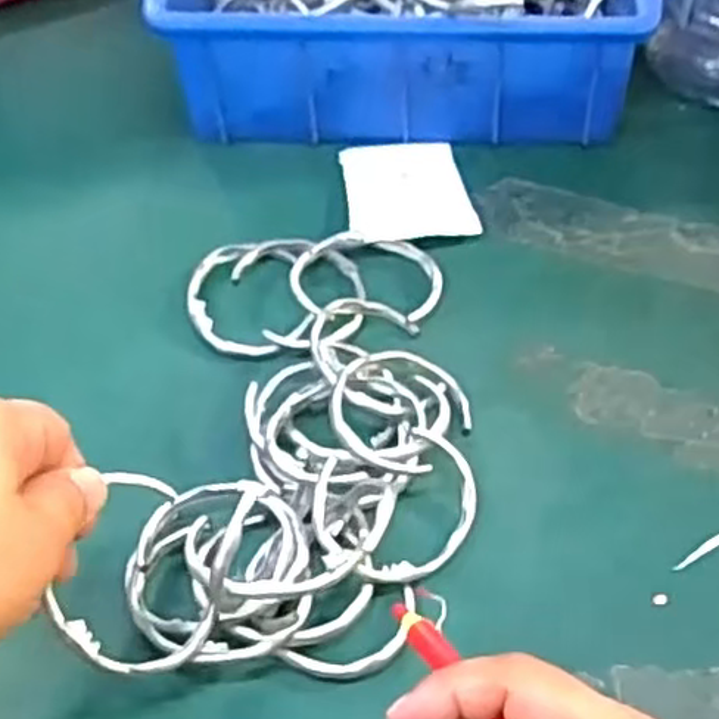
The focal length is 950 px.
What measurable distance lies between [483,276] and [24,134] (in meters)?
0.260

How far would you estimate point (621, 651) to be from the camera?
1.093 feet

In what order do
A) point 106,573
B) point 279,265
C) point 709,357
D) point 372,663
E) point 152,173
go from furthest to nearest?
point 152,173
point 279,265
point 709,357
point 106,573
point 372,663

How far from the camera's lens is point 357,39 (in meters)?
0.480

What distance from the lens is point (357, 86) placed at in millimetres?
497

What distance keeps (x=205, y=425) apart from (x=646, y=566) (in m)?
0.192

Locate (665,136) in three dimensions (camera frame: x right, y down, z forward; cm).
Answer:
(16.3, -11.7, 51.5)

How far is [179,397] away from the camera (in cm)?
42.3

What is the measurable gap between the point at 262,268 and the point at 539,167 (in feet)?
0.510

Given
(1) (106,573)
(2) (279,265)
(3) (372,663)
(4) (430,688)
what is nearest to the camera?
(4) (430,688)

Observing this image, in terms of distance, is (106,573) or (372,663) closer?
(372,663)

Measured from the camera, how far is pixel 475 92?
0.491m

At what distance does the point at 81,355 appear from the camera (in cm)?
44.7

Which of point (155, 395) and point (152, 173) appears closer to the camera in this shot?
point (155, 395)

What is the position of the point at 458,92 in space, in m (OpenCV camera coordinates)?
(0.051, -0.130, 0.493)

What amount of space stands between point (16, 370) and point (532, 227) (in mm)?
249

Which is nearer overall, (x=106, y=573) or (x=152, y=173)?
(x=106, y=573)

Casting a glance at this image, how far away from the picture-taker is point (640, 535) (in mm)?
364

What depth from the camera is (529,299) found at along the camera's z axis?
0.443 m

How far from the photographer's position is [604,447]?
1.283 feet

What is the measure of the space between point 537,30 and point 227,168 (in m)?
0.170

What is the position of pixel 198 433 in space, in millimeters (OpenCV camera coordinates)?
(-67, 32, 409)

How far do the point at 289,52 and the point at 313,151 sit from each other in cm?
5.5
